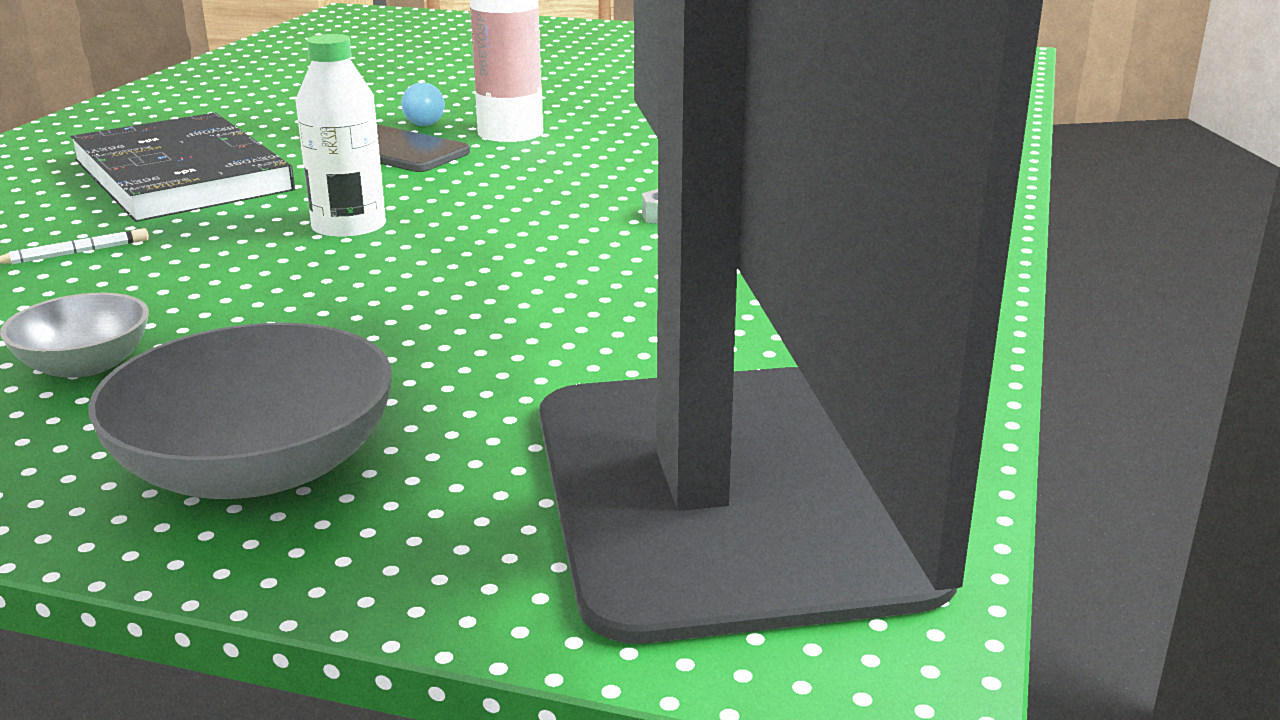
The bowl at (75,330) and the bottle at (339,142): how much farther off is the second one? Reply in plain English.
13.6cm, approximately.
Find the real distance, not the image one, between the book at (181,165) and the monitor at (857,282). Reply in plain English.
roughly 77.9cm
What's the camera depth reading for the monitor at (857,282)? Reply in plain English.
The monitor at (857,282) sits about 40.0cm away.
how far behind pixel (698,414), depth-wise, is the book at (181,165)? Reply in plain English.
I'd say 44.8cm.
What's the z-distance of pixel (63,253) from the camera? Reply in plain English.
91.5cm, roughly.
